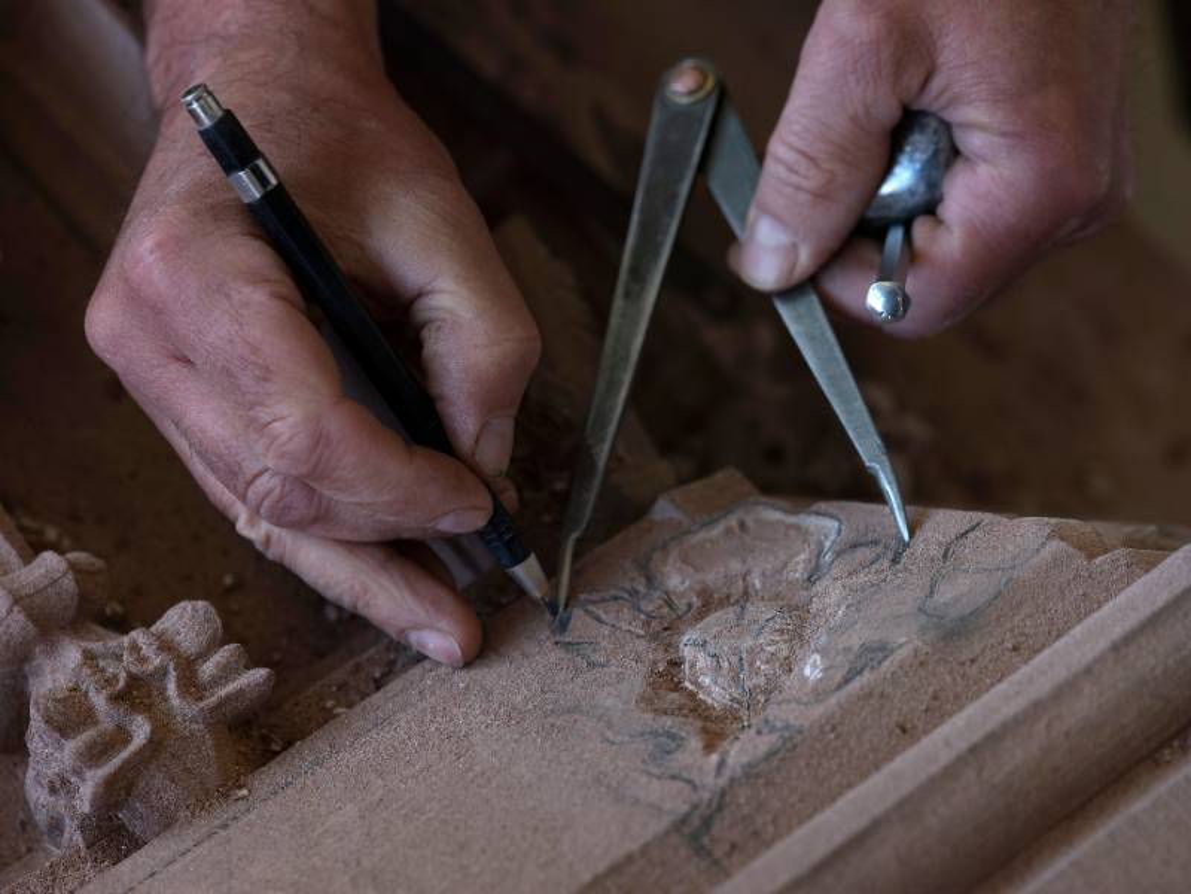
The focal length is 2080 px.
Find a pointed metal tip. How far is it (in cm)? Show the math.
Location: (892, 495)
Edges: (880, 461), (908, 544)
Size in the image = sqrt((908 - 880)**2 + (544 - 461)**2) = 88 px
Physical size ~ 2.0 cm
Depth = focal length * physical size / size in the image = 2080 * 2.0 / 88 = 47.3 cm
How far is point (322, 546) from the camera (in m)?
0.496
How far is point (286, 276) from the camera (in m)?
0.464
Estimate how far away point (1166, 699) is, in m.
0.416
